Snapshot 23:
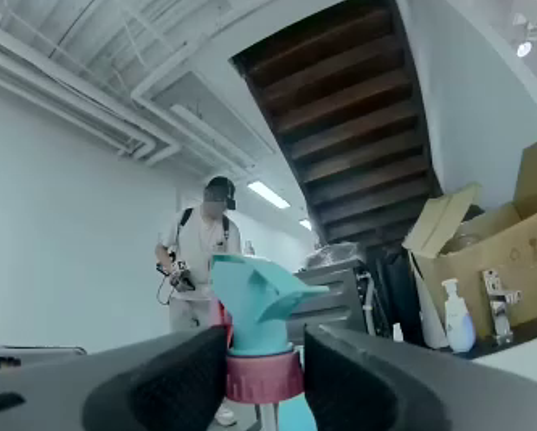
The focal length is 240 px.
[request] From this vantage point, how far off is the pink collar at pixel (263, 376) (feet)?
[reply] 0.3 ft
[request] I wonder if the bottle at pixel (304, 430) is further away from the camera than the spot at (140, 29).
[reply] No
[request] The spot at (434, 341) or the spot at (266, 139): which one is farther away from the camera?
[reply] The spot at (266, 139)
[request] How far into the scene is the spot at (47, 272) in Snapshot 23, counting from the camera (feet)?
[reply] 4.2 ft
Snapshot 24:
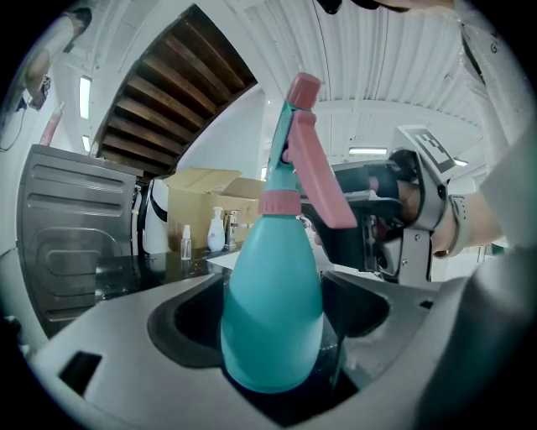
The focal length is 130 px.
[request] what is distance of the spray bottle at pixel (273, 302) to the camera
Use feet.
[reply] 0.2 ft
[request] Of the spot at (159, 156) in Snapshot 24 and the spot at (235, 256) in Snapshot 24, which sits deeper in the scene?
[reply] The spot at (159, 156) in Snapshot 24
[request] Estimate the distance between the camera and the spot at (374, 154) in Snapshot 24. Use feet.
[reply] 7.4 ft
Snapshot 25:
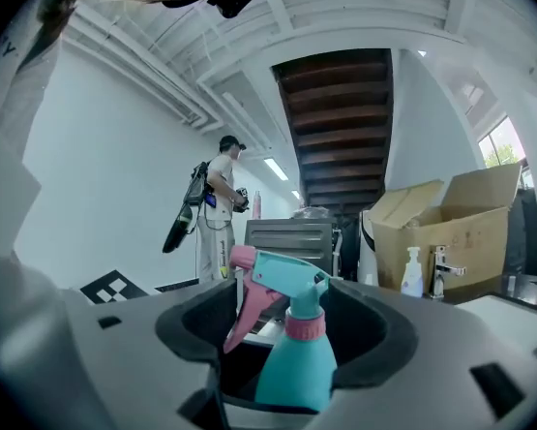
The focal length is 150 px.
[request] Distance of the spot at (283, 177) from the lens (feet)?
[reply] 11.1 ft
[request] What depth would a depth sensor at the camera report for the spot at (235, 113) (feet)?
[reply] 5.4 ft
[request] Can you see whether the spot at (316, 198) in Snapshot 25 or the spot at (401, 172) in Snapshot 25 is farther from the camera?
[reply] The spot at (316, 198) in Snapshot 25
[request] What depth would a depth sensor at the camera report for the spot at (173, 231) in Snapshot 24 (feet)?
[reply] 2.2 ft
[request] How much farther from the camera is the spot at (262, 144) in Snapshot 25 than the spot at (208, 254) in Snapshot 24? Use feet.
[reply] 6.3 ft
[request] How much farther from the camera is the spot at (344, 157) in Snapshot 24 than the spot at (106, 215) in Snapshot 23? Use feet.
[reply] 4.0 ft
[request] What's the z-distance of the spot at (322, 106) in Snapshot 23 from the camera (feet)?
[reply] 6.0 ft
